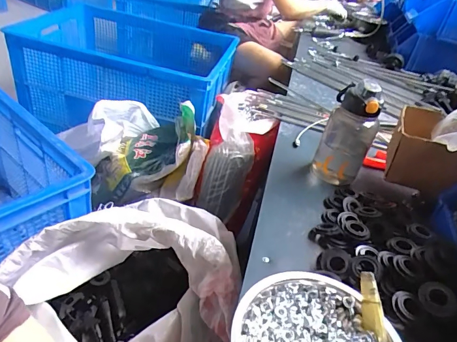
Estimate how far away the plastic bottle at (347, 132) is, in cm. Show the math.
Edges: (370, 79), (330, 183)
Actual size ≈ 22.0 cm
Apparent size = √((370 - 330)² + (183 - 79)²) = 111 px
Focal length ≈ 360 px
Distance = focal length × actual size / apparent size = 360 × 22.0 / 111 = 71.4 cm
